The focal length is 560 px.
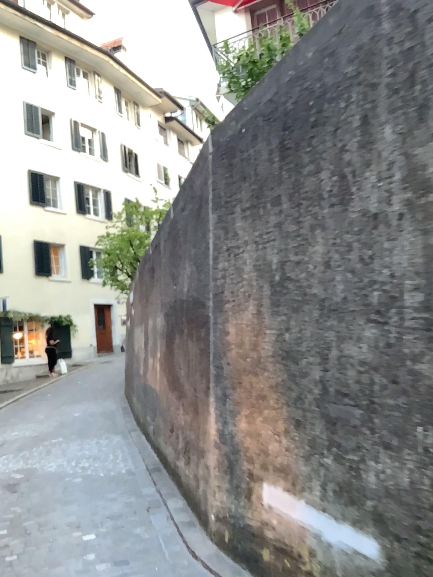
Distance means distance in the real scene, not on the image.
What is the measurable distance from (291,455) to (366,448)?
23.3 inches

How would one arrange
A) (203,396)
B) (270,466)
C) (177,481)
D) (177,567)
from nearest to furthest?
(270,466) → (177,567) → (203,396) → (177,481)

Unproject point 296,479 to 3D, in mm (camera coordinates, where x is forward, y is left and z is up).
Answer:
(2735, -392, -933)

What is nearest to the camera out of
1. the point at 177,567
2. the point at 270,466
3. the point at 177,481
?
the point at 270,466

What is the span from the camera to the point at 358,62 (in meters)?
2.51

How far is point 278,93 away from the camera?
3112 mm

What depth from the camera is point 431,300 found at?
2033 mm

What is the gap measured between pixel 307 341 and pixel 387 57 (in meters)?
1.33

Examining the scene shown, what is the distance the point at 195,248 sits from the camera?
446 centimetres

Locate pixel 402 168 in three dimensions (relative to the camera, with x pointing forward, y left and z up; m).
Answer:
(2.20, -0.73, 0.47)

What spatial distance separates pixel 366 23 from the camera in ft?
8.12

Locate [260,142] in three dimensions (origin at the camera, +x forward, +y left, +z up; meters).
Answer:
(3.29, -0.26, 0.86)

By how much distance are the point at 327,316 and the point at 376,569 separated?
106 centimetres

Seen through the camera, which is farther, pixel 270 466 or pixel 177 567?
pixel 177 567

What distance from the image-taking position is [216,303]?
375cm

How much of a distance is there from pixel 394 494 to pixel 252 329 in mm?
1353

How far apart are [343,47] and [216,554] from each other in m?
2.92

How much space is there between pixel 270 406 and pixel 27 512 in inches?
105

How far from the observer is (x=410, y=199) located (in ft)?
7.06

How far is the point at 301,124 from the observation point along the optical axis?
9.50 feet

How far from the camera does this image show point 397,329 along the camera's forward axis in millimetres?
2181

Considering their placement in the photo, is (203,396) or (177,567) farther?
(203,396)
